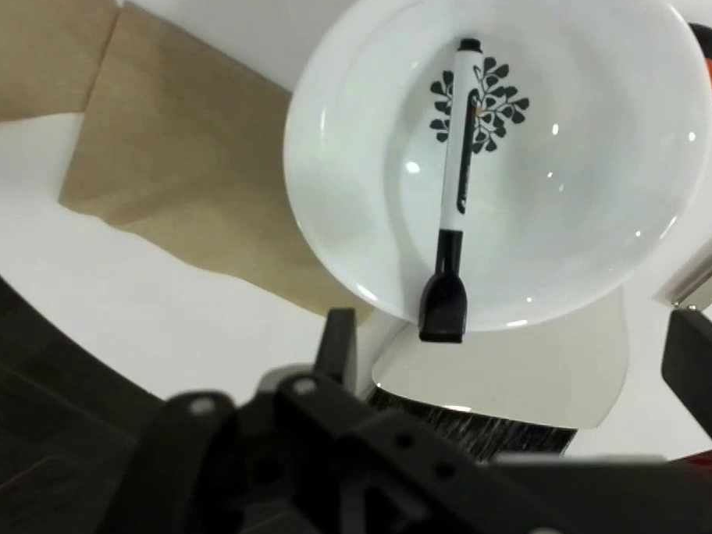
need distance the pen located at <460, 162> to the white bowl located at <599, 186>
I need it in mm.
70 millimeters
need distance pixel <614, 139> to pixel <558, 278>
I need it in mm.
59 millimeters
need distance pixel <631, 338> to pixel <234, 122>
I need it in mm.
256 millimeters
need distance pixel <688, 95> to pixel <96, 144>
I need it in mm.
238 millimeters
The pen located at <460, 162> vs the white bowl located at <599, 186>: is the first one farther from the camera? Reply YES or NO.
NO
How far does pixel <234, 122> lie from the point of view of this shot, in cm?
25.5 centimeters
